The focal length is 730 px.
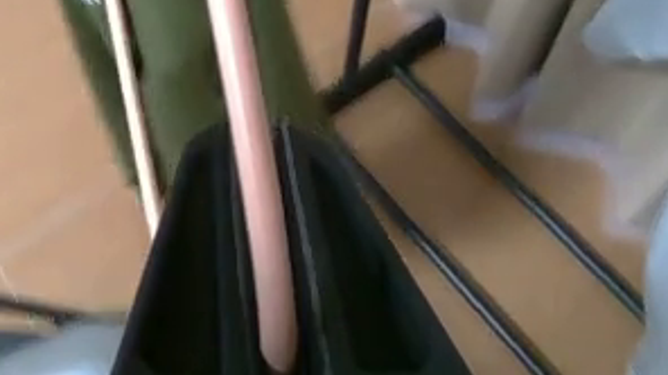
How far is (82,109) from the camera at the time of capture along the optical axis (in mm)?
1132

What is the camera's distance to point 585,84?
1003mm

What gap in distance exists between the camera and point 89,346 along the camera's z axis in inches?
29.74

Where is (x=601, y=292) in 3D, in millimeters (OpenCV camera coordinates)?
(348, 139, 1052)

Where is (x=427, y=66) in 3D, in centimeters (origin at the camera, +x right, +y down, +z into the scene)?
(14.0, -18.8, 117.7)

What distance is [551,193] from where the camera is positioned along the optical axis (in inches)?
43.24

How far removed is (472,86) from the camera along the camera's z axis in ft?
3.825

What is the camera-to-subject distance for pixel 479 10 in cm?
110.4

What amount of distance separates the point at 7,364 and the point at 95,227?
0.341 metres

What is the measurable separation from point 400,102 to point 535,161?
210 mm

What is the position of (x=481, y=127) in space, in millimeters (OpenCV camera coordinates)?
(211, -89, 1134)

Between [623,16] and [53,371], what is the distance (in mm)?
708

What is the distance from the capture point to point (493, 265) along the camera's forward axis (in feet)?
3.504

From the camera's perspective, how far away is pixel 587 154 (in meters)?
1.111

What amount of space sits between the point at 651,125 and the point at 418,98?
31.2 centimetres

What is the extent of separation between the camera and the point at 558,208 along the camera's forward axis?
109.0 centimetres
